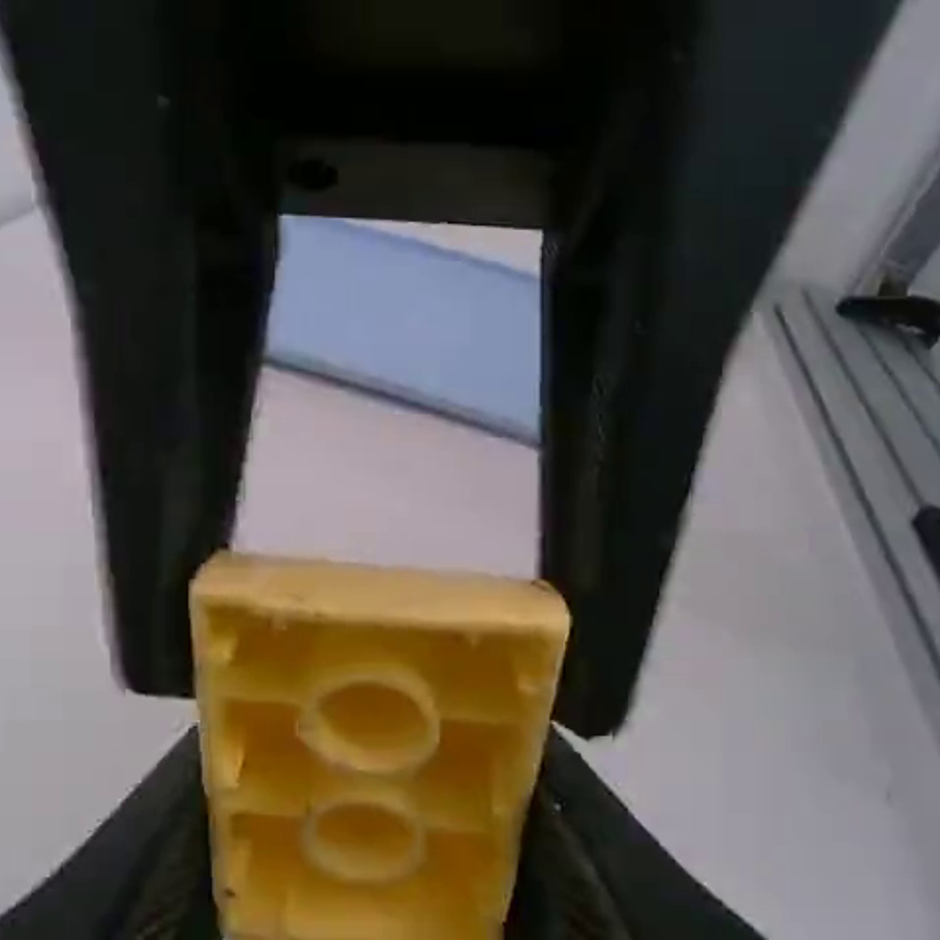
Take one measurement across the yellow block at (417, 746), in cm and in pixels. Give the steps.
Real size ≈ 3.2 cm
Endpoints: (201, 746), (544, 746)
Size in the image = 544 − 201 = 343 px
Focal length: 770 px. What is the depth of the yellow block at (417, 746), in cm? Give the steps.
Distance from the camera = focal length × real size / size in the image = 770 × 3.2 / 343 = 7.2 cm
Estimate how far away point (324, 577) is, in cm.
6.7
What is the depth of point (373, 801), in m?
0.073
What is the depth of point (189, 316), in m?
0.062
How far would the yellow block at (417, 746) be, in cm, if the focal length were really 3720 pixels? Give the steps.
Distance from the camera = focal length × real size / size in the image = 3720 × 3.2 / 343 = 34.7 cm
